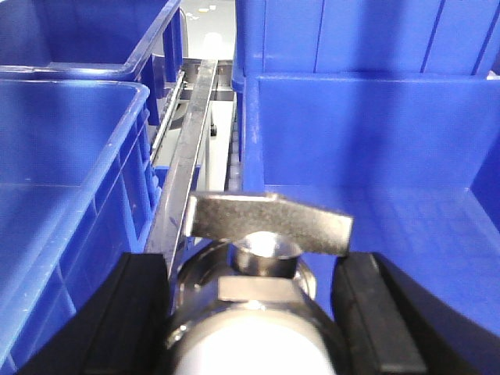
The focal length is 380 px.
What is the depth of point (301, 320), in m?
0.088
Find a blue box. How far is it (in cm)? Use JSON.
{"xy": [398, 152], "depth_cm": 52.5}
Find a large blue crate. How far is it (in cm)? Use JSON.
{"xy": [66, 219], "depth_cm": 26.8}
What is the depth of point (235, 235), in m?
0.112
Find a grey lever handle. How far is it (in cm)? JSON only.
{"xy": [223, 216], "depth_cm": 11.2}
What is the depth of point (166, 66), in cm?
85.0
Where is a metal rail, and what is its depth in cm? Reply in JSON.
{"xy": [166, 240], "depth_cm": 47.3}
